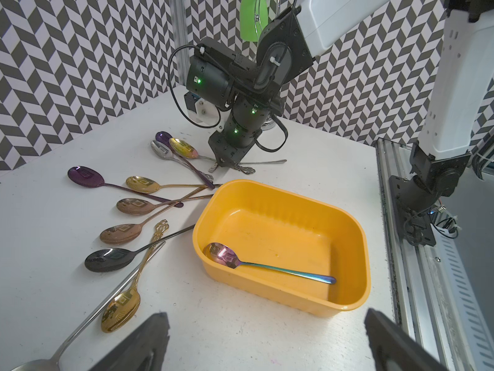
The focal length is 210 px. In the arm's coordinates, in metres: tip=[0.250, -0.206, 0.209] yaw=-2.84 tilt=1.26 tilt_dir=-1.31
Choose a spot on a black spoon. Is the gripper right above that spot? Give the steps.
Black spoon: pixel (107, 259)
Spot straight below the gripper: below the image
Error right in the image ≈ -0.180 m
Error up in the image ≈ 0.111 m
Image right, in the arm's axes = (cos(yaw), sin(yaw)) = (cos(-2.84), sin(-2.84)) = (-0.955, -0.297)
Image up, in the arm's axes = (-sin(yaw), cos(yaw)) = (0.297, -0.955)
Move = error right · image right + error up · image up = -0.180 · (-0.955, -0.297) + 0.111 · (0.297, -0.955) = (0.205, -0.053) m
Target = tip + move = (0.250, -0.206) + (0.205, -0.053) = (0.455, -0.259) m
Length of the move = √(0.205² + (-0.053)²) = 0.212 m
Lined up (within 0.02 m)? 0.212 ≥ 0.02, so no
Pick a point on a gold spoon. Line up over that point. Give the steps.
Gold spoon: pixel (124, 305)
Spot straight below the gripper: below the image
Error right in the image ≈ -0.140 m
Error up in the image ≈ 0.059 m
Image right, in the arm's axes = (cos(yaw), sin(yaw)) = (cos(-2.84), sin(-2.84)) = (-0.955, -0.297)
Image up, in the arm's axes = (-sin(yaw), cos(yaw)) = (0.297, -0.955)
Move = error right · image right + error up · image up = -0.140 · (-0.955, -0.297) + 0.059 · (0.297, -0.955) = (0.151, -0.015) m
Target = tip + move = (0.250, -0.206) + (0.151, -0.015) = (0.401, -0.221) m
Length of the move = √(0.151² + (-0.015)²) = 0.152 m
Lined up before moving (within 0.02 m)? 0.152 ≥ 0.02, so no
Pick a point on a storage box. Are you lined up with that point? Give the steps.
Storage box: pixel (282, 229)
Spot straight below the gripper: below the image
Error right in the image ≈ 0.076 m
Error up in the image ≈ 0.197 m
Image right, in the arm's axes = (cos(yaw), sin(yaw)) = (cos(-2.84), sin(-2.84)) = (-0.955, -0.297)
Image up, in the arm's axes = (-sin(yaw), cos(yaw)) = (0.297, -0.955)
Move = error right · image right + error up · image up = 0.076 · (-0.955, -0.297) + 0.197 · (0.297, -0.955) = (-0.014, -0.211) m
Target = tip + move = (0.250, -0.206) + (-0.014, -0.211) = (0.236, -0.417) m
Length of the move = √((-0.014)² + (-0.211)²) = 0.211 m
Lined up (within 0.02 m)? 0.211 ≥ 0.02, so no
